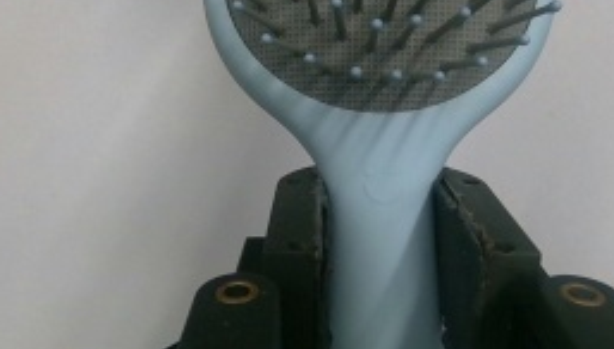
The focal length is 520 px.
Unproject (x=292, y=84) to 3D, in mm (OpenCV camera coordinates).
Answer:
(-2, -15, 88)

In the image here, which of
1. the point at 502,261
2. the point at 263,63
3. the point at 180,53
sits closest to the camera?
the point at 502,261

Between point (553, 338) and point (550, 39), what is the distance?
0.227 metres

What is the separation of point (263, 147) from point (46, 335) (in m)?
0.134

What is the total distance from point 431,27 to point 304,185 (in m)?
0.035

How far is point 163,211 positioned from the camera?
0.838ft

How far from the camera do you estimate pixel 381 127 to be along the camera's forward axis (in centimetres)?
8.9

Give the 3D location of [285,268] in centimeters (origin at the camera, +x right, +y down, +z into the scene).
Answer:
(-0.3, 1.3, 7.2)

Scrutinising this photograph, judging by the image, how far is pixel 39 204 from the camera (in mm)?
268

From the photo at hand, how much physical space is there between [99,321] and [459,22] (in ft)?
0.723

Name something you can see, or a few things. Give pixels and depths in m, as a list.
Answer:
- pale blue plastic hairbrush (381, 44): 0.086 m

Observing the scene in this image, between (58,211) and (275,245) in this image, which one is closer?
(275,245)

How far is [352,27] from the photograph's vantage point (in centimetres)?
8.6

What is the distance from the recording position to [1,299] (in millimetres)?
255

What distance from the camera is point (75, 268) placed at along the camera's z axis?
254mm

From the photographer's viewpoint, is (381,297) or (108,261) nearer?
(381,297)

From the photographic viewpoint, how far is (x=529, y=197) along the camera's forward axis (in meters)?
0.227

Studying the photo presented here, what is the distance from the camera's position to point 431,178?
9.3 cm
